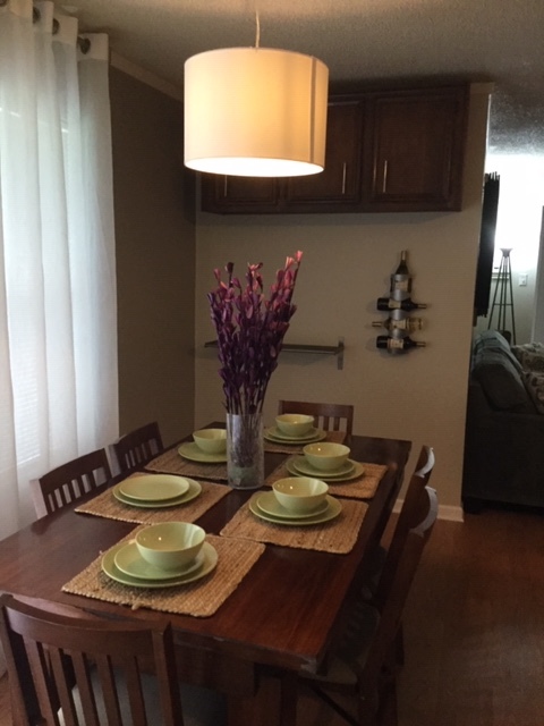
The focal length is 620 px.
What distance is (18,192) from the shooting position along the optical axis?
7.54ft

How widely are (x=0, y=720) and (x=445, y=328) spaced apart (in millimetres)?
2818

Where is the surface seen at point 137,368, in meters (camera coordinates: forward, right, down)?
(3.38, -0.74, 0.03)

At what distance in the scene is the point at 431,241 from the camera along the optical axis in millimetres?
3553

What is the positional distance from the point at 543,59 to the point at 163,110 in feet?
6.48

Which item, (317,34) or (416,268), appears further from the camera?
(416,268)

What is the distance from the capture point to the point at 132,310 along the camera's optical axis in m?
3.29

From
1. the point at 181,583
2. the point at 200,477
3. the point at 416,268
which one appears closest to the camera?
the point at 181,583

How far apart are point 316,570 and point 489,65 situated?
2.66 metres

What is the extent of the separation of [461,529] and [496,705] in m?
1.48

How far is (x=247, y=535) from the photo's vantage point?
163 centimetres

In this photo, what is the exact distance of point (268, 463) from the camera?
2.24 m

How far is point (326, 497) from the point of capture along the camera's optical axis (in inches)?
72.1

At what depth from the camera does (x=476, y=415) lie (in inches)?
147

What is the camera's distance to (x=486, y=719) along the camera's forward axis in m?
2.08

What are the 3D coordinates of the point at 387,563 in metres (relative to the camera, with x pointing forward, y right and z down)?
(1.89, 0.35, 0.61)

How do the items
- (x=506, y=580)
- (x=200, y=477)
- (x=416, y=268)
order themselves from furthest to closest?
1. (x=416, y=268)
2. (x=506, y=580)
3. (x=200, y=477)

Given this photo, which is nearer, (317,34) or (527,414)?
(317,34)

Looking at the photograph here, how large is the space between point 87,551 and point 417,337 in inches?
100

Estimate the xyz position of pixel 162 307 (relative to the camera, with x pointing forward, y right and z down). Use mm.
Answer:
(3611, -641, -322)

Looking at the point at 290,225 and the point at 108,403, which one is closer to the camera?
the point at 108,403

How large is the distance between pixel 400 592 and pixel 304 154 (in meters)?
1.18

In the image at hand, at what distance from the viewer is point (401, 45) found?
279cm
